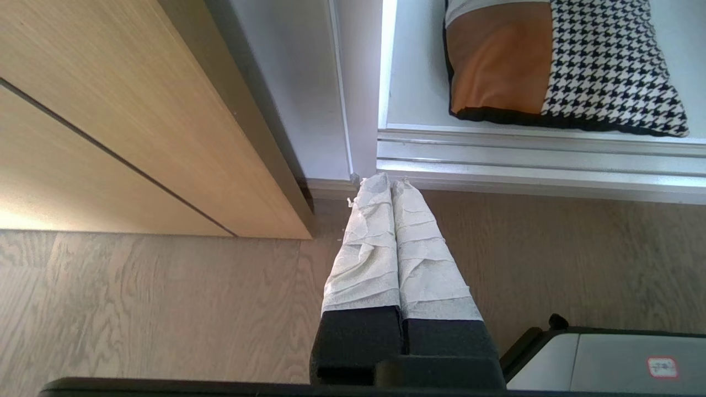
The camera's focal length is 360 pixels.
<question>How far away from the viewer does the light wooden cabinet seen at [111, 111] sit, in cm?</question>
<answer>28.8</answer>
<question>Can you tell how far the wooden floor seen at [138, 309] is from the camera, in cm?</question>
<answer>67.5</answer>
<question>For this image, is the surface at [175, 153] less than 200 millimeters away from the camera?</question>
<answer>No.</answer>
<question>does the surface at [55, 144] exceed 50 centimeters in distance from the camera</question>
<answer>No.</answer>
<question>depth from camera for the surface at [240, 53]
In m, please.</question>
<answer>0.368</answer>
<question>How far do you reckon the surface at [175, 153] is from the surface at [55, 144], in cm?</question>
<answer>11.5</answer>
